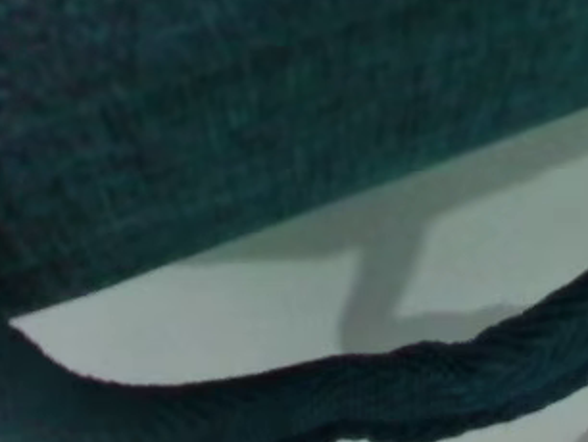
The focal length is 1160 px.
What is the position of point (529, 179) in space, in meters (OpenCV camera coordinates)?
(0.045, -0.008, 0.220)

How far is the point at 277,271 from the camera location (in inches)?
8.71

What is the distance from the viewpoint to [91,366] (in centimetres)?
22.3

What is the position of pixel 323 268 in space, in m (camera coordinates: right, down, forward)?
(0.006, 0.009, 0.221)

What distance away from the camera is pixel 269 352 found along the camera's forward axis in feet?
0.719

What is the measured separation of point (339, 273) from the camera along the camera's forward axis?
0.220m

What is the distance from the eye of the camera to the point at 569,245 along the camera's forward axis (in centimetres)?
21.7

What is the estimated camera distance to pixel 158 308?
222 mm

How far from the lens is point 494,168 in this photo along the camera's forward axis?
0.220 meters

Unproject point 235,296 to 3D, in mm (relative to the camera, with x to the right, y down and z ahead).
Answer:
(-11, 14, 221)

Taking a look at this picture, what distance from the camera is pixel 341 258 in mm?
221

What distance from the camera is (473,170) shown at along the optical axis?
0.220 m

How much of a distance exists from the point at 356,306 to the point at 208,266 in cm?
2.9
